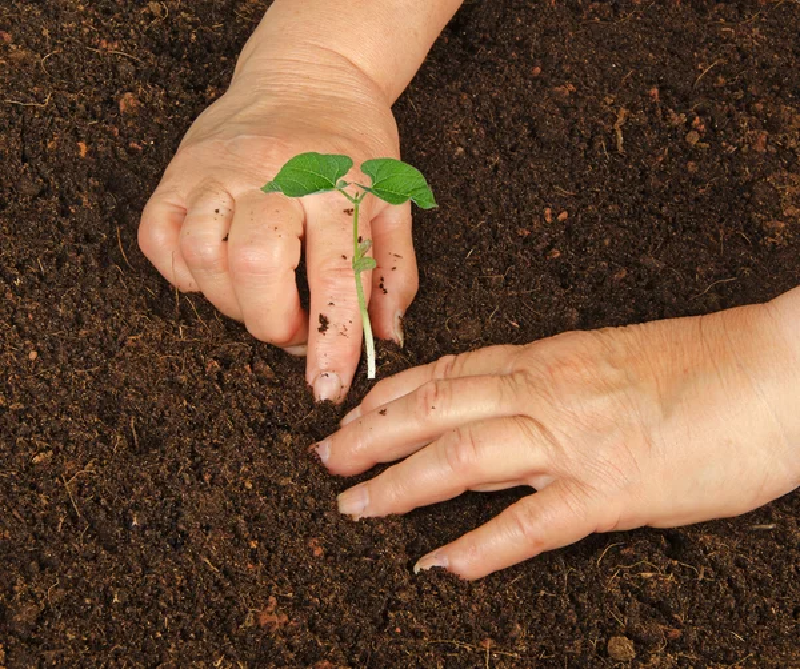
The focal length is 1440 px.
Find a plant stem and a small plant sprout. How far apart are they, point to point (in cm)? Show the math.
Plant stem: pixel (362, 293), depth ~ 57.2 cm
Small plant sprout: pixel (382, 187), depth ~ 54.6 cm
Offset across the image ~ 4.1 cm
Depth offset = 57.2 - 54.6 = 2.6 cm
Straight-line distance = sqrt(offset across the image**2 + depth offset**2) = sqrt(4.1**2 + 2.6**2) = 4.9 cm
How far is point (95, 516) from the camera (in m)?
0.546
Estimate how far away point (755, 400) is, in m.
0.544
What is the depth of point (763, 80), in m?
0.716
